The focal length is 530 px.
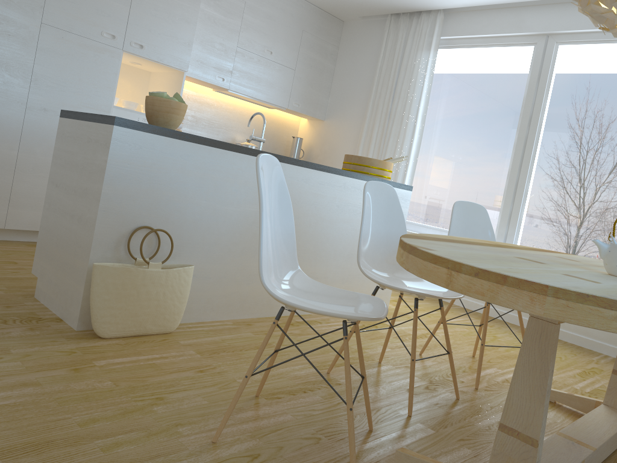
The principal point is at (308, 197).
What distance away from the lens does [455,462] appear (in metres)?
1.81

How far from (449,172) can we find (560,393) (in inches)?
109

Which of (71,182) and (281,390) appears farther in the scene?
(71,182)

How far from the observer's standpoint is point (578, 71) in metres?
4.40

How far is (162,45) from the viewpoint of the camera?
4341mm

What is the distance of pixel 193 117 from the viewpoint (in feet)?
17.5

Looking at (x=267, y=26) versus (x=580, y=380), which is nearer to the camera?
(x=580, y=380)

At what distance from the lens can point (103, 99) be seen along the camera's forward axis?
4073 millimetres

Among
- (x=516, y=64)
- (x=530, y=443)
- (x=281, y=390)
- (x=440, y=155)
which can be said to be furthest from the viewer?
(x=440, y=155)

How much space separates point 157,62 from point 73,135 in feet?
6.43

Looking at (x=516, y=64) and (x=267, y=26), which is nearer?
(x=516, y=64)

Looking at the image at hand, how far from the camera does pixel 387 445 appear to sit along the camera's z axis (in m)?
1.83

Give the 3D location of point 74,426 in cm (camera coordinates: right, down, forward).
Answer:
(-69, 67, 156)

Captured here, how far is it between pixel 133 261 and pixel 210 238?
1.41 feet

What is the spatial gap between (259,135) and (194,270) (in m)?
3.44

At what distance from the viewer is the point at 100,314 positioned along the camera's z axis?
2260 mm

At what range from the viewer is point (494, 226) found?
473 centimetres

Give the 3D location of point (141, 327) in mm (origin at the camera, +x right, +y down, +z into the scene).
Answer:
(-751, 580, 2395)

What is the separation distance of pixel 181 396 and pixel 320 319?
154 cm

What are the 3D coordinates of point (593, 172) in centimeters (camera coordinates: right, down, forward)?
(226, -20, 423)

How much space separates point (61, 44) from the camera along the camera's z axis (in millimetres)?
3788

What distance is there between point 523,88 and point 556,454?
11.8 feet

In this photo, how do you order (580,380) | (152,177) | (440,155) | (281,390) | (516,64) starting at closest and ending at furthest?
(281,390), (152,177), (580,380), (516,64), (440,155)
